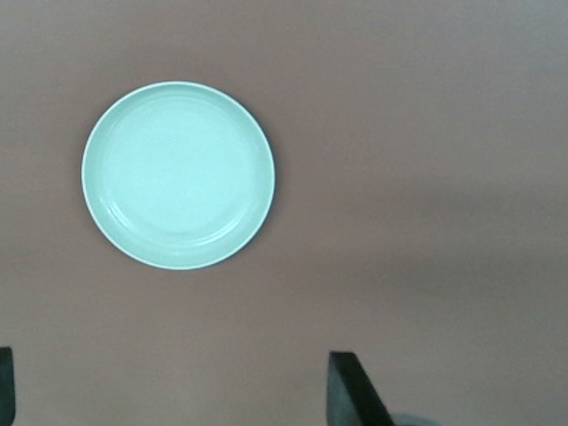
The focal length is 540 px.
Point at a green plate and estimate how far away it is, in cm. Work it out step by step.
Location: (178, 176)
Opposite edges: (82, 176), (275, 176)
Apparent size = 275 - 82 = 193 px
True size ≈ 20.0 cm
Distance from the camera = focal length · true size / apparent size = 540 · 20.0 / 193 = 56.0 cm
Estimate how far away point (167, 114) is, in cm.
55.7
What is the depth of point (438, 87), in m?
0.546
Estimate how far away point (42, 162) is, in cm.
58.0
